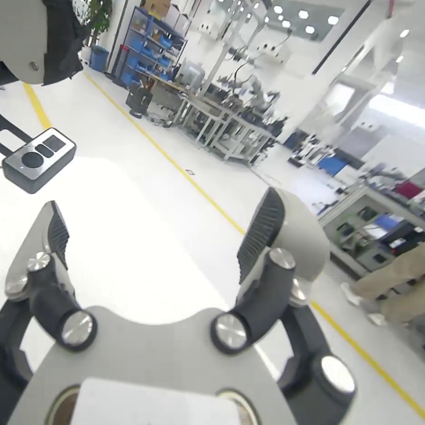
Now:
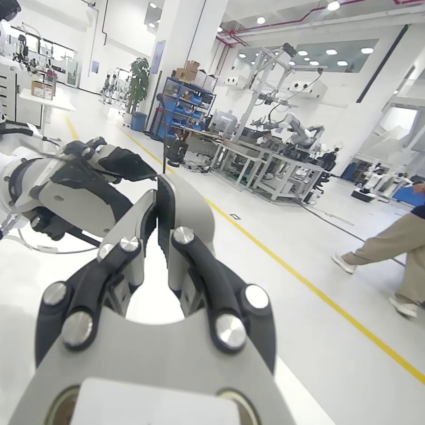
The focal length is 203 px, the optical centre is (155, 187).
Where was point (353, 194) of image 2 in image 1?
[289, 159]
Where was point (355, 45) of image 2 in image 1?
[325, 11]
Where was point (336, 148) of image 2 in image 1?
[286, 116]
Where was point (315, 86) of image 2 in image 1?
[281, 50]
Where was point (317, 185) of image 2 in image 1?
[263, 149]
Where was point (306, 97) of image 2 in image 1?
[272, 60]
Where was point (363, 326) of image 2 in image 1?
hidden
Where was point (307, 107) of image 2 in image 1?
[270, 72]
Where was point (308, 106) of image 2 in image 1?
[272, 70]
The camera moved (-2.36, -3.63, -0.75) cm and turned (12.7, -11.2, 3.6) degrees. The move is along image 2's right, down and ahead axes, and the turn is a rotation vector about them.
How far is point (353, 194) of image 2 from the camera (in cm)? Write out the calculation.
Match in image 1: (289, 159)
Lens distortion: small
With the camera's turn undone = (289, 159) rotated by (-12.7, 11.2, -3.6) degrees = (352, 192)
Parallax in y = 192 − 194 = -2 px, too small to triangulate
Estimated depth ≈ 538.7 cm
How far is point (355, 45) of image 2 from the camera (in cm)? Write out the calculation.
Match in image 1: (325, 11)
Lens distortion: small
With the camera's turn undone = (325, 11) rotated by (-12.7, 11.2, -3.6) degrees = (356, 44)
Parallax in x = 356 − 355 = 1 px, too small to triangulate
Estimated depth ≈ 507.9 cm
